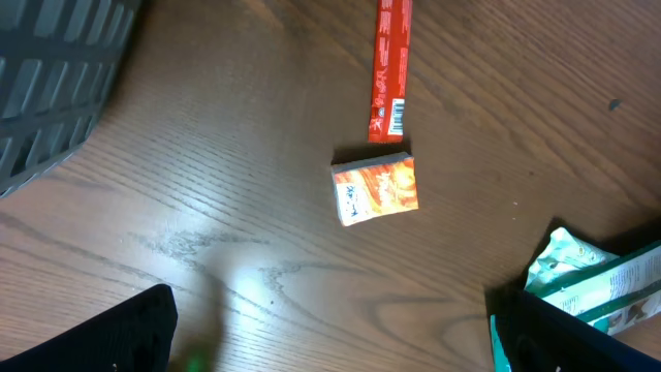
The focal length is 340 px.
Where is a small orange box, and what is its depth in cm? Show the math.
Pixel: (375, 181)
Endpoints: (337, 196), (415, 181)
Apparent span = sqrt((415 - 337)**2 + (196 - 181)**2) = 79 px
Physical span ~ 7.1 cm
Depth = focal length * physical span / apparent span = 340 * 7.1 / 79 = 30.6 cm
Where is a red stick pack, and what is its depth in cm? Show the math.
Pixel: (384, 120)
Endpoints: (374, 70), (406, 72)
Apparent span = sqrt((406 - 374)**2 + (72 - 70)**2) = 32 px
Physical span ~ 2.8 cm
Depth = focal length * physical span / apparent span = 340 * 2.8 / 32 = 29.7 cm
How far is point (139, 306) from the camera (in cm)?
8.2
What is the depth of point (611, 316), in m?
0.399
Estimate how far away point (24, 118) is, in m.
0.154
